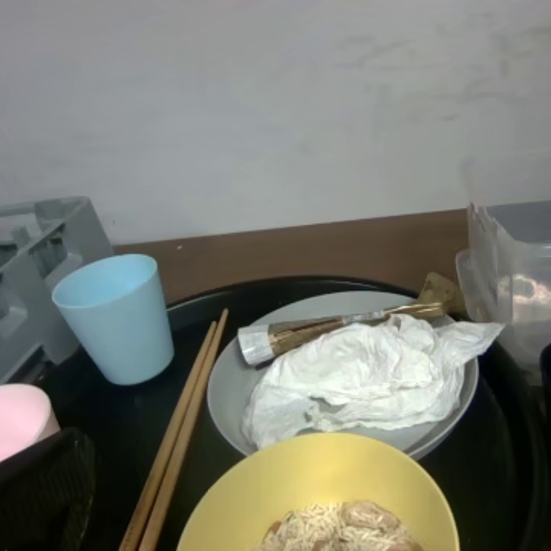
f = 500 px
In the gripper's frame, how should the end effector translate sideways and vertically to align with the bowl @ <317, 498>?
Left: 0.2 in, down: 5.1 in.
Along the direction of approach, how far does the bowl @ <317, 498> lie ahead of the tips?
4.1 in.
